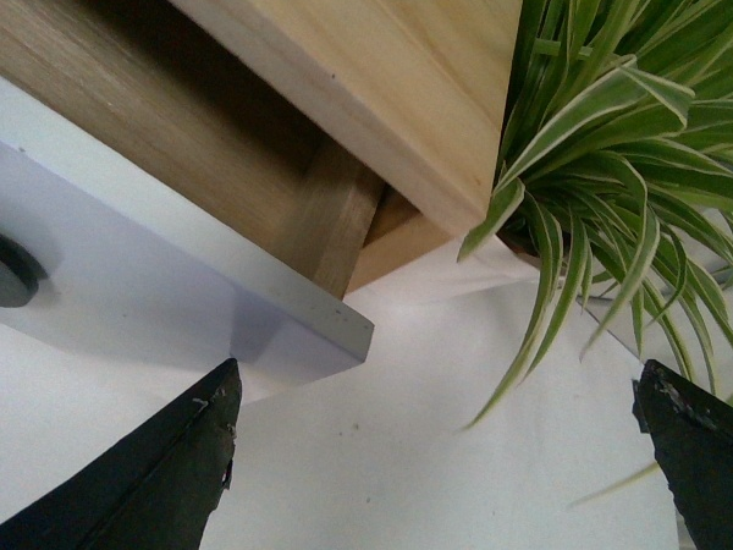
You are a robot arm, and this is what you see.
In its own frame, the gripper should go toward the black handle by 3.3 inches to the left and 0.8 inches up.
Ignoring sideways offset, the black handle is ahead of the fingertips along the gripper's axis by 0.3 inches.
